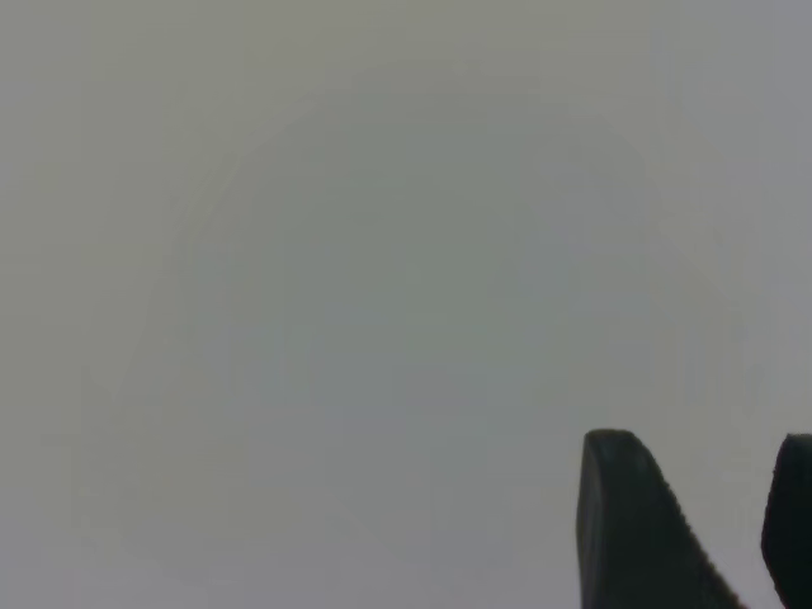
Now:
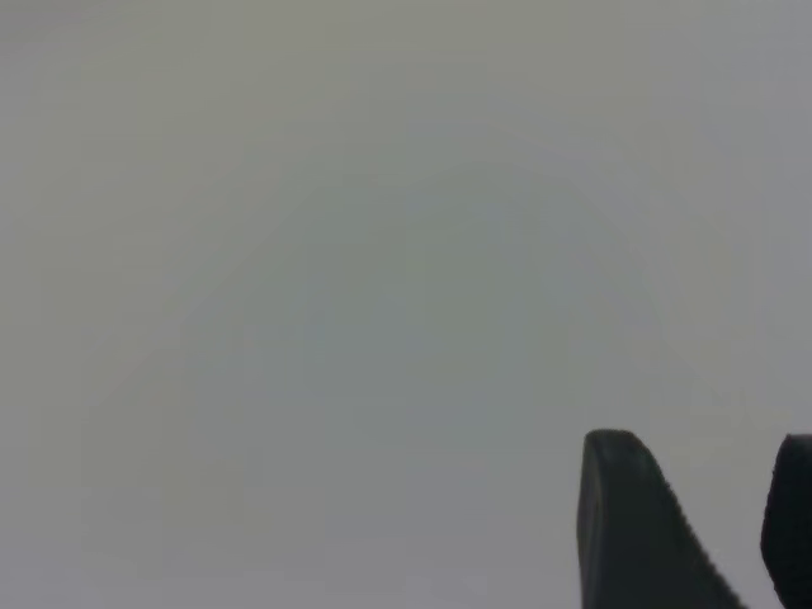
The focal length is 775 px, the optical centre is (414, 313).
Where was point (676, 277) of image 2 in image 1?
out of view
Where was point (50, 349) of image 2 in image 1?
out of view
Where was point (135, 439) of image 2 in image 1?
out of view
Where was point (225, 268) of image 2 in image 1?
out of view
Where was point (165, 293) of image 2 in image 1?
out of view
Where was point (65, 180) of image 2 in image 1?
out of view
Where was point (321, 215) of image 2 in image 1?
out of view
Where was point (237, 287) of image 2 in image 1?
out of view
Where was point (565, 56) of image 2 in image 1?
out of view
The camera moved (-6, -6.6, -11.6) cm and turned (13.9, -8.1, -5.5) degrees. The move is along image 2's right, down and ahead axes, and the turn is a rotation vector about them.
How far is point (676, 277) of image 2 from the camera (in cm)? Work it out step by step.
In image 1: out of view, so can't triangulate
Depth by eye ≈ 37.5 cm
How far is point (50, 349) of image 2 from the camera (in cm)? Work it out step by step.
In image 1: out of view, so can't triangulate
Depth by eye ≈ 37.8 cm
